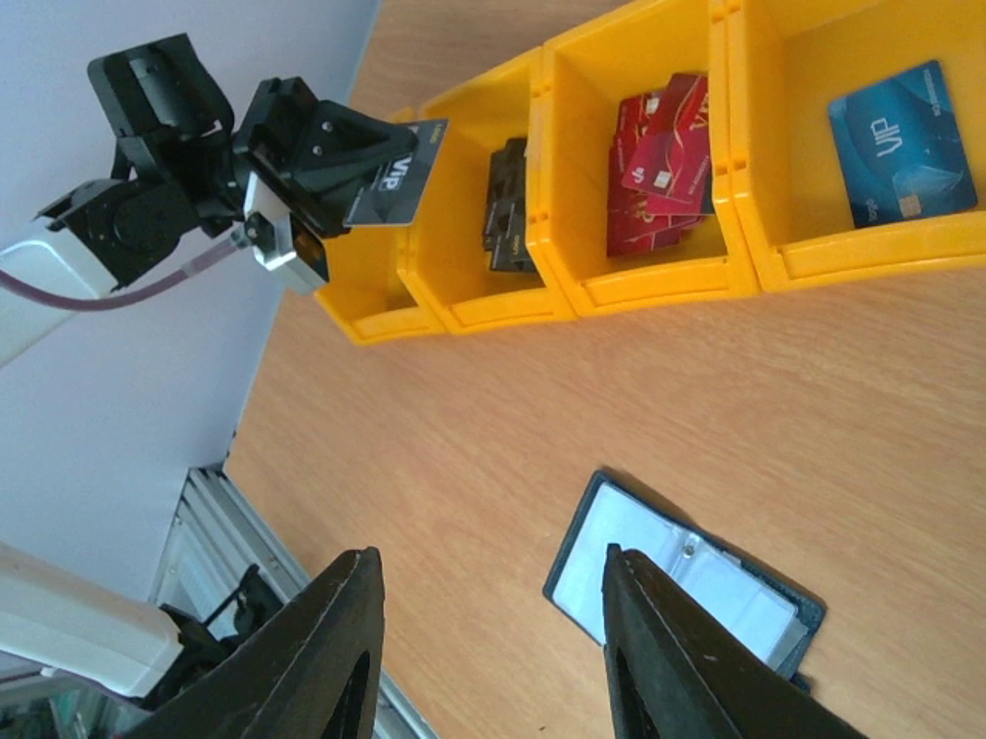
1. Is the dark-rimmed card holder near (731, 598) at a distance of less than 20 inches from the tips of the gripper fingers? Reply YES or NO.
YES.
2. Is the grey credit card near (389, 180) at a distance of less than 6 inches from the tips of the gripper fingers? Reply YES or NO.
NO.
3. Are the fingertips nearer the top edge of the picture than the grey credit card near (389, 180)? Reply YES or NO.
NO.
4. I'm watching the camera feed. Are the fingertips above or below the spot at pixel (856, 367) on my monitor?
Below.
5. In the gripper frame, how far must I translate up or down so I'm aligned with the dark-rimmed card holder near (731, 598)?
8.0 inches down.
